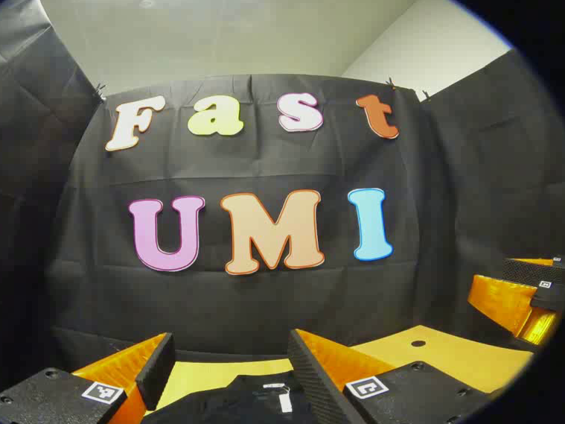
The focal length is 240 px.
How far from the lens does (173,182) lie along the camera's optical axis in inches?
30.98

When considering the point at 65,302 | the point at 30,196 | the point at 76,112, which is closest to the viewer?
the point at 30,196

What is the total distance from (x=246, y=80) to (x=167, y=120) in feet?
1.375

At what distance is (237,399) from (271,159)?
32.72 inches

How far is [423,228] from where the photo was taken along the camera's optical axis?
0.797 meters

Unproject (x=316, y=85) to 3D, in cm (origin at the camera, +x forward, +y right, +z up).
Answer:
(93.6, 19.1, 64.8)

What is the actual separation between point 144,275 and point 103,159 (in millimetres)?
614

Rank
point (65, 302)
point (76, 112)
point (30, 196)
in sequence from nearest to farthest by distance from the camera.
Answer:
point (30, 196), point (65, 302), point (76, 112)

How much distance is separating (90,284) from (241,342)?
0.609 m

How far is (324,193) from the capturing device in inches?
32.26

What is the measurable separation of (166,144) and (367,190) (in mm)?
801

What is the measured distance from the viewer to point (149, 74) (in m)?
1.602

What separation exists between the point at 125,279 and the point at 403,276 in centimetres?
99.9

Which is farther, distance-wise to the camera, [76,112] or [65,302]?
[76,112]

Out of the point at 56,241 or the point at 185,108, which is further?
the point at 185,108

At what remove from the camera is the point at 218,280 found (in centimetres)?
71.3

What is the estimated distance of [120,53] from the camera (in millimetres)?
1217

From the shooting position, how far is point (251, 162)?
831mm

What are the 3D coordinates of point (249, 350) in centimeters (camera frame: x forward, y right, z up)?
(69.4, -8.9, -54.9)

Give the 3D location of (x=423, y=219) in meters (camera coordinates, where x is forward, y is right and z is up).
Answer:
(0.803, 0.558, -0.025)

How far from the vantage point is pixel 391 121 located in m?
0.917

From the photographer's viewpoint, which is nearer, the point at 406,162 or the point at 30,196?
the point at 30,196

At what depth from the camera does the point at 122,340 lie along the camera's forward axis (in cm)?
59.3
